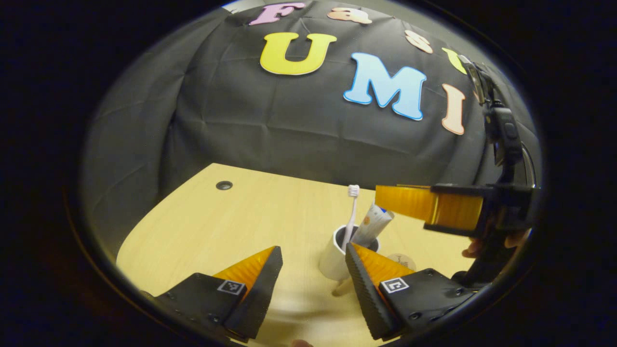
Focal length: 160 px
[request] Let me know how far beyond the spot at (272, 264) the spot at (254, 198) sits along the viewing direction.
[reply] ~33.7 centimetres
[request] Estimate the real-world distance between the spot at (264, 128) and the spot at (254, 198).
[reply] ~31.8 centimetres
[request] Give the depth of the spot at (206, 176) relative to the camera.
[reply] ~50.8 centimetres
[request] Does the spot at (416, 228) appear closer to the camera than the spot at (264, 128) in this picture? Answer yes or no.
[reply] Yes
